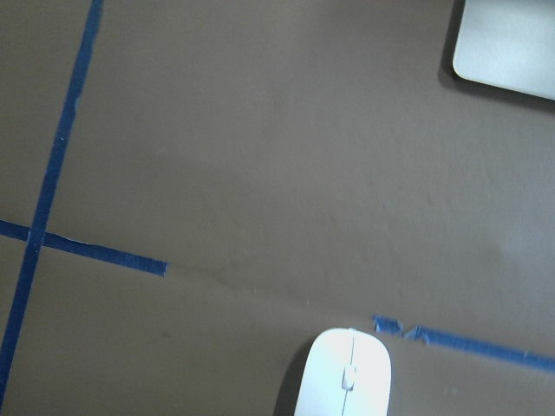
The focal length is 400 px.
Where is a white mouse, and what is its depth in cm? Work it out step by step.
Location: (345, 381)
Edges: (303, 372), (390, 372)
Size in the image = 390 - 303 = 87 px
Actual size: about 5.6 cm
Distance from the camera = focal length * actual size / size in the image = 400 * 5.6 / 87 = 25.7 cm
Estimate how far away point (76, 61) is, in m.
0.273
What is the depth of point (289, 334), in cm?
27.7
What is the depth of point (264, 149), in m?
0.275
